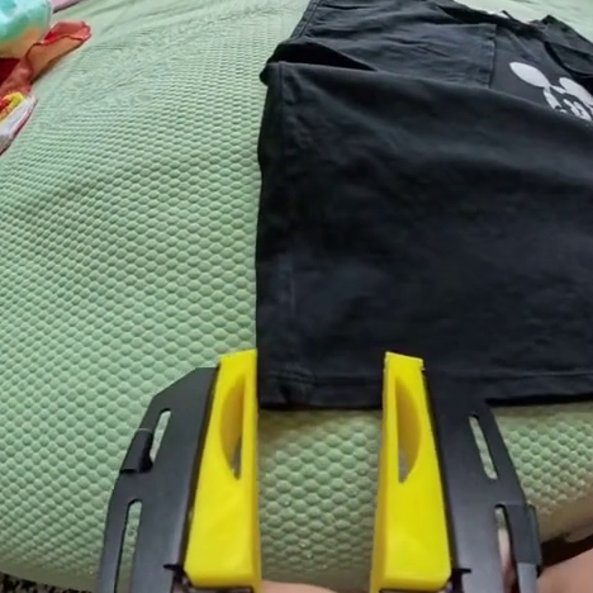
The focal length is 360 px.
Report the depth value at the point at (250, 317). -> about 7.4 inches
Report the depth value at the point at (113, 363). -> about 7.2 inches
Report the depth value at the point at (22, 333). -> about 7.7 inches
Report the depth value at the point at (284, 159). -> about 9.4 inches
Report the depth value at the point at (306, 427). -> about 6.3 inches
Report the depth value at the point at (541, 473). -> about 5.4 inches
